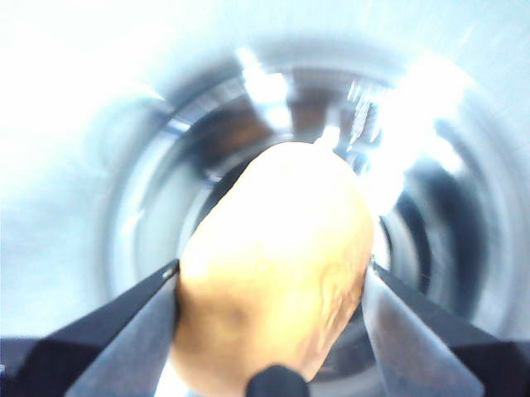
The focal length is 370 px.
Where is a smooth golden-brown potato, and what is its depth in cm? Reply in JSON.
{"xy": [273, 264], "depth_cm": 10.3}
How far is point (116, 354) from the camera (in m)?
0.09
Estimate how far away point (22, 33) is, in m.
0.42
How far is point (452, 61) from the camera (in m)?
0.36
